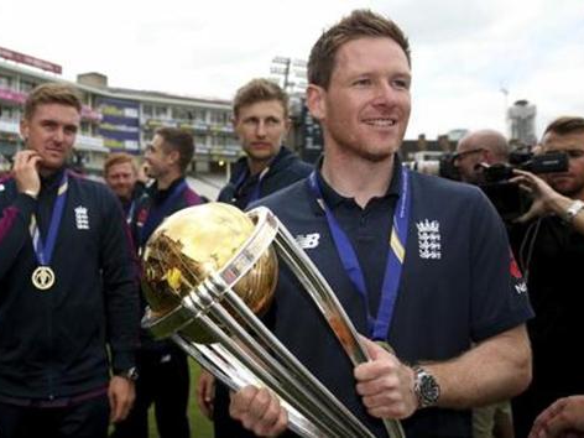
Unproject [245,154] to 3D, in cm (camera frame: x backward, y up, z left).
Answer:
(-401, 40, 29)

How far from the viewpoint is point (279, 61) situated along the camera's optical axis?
3389 centimetres

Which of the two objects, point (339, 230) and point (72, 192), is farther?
point (72, 192)

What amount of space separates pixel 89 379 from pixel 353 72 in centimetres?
202

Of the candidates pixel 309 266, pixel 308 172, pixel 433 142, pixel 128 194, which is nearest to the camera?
pixel 309 266

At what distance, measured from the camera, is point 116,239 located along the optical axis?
3.30 metres

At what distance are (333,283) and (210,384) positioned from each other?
64.7 inches

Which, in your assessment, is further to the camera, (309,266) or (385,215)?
(385,215)

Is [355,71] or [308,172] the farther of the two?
[308,172]

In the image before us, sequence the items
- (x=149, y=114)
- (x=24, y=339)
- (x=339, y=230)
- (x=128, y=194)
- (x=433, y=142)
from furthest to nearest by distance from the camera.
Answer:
(x=149, y=114)
(x=433, y=142)
(x=128, y=194)
(x=24, y=339)
(x=339, y=230)

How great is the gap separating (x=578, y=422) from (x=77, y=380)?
6.93ft

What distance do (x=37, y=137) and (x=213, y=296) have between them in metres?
2.31

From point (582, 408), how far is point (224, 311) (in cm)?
151

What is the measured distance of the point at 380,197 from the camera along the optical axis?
1.95 meters

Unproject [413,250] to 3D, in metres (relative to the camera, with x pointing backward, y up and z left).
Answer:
(-1.84, -0.09, -0.34)

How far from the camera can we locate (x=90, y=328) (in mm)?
3089

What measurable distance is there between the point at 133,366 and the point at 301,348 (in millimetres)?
1609

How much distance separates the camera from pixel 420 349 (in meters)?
1.79

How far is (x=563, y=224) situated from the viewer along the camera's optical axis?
341 cm

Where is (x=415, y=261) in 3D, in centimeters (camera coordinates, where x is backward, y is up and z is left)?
(-183, -12, -34)

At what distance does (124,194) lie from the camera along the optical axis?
7025 millimetres

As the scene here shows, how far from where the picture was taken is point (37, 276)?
9.64ft

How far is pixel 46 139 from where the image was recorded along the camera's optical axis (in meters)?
3.18
